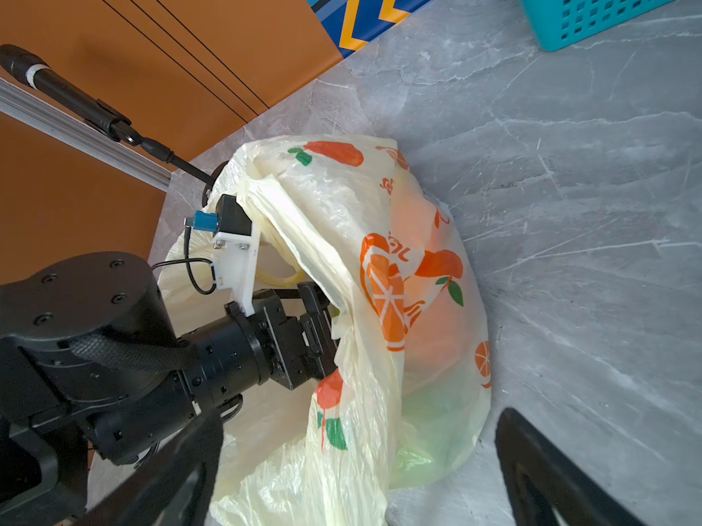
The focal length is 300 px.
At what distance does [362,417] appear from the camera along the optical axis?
139 millimetres

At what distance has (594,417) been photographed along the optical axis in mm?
209

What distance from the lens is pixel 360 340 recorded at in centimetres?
13.6

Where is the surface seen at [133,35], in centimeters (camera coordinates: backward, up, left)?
(-52.3, 37.9, 38.6)

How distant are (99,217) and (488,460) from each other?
0.880 m

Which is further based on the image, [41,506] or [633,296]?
[633,296]

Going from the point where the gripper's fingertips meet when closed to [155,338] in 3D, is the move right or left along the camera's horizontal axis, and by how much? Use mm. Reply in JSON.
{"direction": "left", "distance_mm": 98}

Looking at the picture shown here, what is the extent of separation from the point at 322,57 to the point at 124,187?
0.594m

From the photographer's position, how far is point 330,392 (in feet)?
0.559

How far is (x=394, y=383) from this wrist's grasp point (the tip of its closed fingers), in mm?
46

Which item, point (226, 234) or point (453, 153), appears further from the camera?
point (453, 153)

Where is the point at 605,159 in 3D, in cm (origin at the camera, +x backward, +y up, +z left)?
(-24.8, 8.4, -22.2)

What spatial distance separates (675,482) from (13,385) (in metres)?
0.352

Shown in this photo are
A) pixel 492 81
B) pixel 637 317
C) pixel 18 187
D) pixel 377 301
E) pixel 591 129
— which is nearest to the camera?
pixel 377 301

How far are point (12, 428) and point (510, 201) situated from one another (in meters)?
0.359

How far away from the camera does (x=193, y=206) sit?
681 mm

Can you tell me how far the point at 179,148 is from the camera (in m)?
0.763

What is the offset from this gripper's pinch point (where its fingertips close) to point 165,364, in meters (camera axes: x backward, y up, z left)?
(-0.058, 0.000, 0.095)

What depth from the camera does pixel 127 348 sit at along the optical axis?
13.5cm

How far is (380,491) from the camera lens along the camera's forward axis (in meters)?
0.138

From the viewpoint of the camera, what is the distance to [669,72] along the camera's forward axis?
240mm

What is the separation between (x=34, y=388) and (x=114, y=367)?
0.031m

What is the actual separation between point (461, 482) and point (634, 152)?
11.53 inches

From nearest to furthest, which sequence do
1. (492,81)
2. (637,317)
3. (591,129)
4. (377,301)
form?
(377,301) → (637,317) → (591,129) → (492,81)

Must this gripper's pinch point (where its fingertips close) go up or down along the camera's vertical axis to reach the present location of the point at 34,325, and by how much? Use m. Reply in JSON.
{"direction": "up", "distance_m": 0.024}

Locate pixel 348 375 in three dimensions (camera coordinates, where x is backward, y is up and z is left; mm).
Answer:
(-147, -52, 1)

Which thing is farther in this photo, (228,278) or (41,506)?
(228,278)
